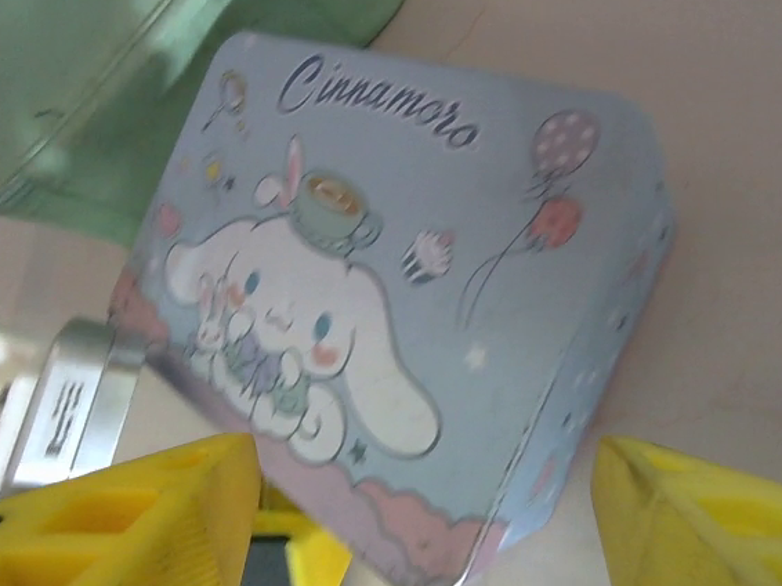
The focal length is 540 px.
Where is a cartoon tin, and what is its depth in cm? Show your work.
Location: (394, 253)
Opposite edges: (292, 500), (476, 71)
Size in pixels = sqrt((476 - 292)^2 + (500 - 71)^2) = 467 px
True size ≈ 12.7 cm
Distance = focal length * true size / size in pixels = 540 * 12.7 / 467 = 14.7 cm
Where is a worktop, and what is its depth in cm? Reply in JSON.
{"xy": [753, 73], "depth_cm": 18.2}
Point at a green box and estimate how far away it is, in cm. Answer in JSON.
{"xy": [131, 46], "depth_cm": 23.2}
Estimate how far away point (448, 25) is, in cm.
25.4
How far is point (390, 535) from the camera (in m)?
0.132
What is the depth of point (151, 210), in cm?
21.3
